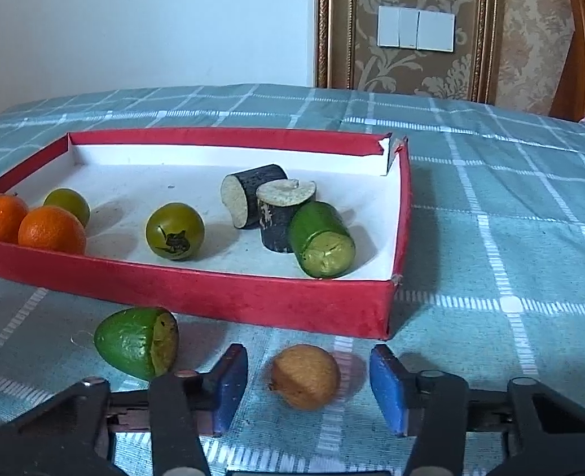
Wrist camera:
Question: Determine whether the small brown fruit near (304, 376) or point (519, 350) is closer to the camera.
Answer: small brown fruit near (304, 376)

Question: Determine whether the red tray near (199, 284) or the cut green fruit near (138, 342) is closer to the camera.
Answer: cut green fruit

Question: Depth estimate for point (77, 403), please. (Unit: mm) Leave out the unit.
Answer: 78

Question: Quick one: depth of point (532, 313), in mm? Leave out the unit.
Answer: 199

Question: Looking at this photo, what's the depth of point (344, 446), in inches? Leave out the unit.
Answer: 5.7

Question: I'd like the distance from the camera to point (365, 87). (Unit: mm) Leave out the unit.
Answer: 846

